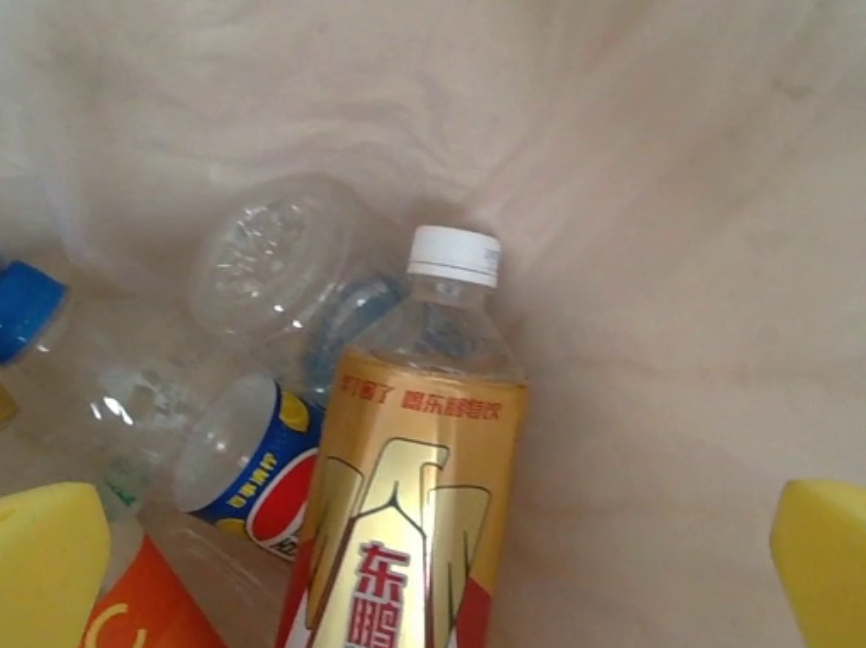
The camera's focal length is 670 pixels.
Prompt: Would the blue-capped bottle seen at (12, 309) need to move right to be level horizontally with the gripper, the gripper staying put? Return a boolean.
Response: True

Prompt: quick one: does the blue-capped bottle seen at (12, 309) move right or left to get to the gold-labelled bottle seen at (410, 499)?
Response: right

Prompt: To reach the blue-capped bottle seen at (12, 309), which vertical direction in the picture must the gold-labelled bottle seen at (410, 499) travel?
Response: up

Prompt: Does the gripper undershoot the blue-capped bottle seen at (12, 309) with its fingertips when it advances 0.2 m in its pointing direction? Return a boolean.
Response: False

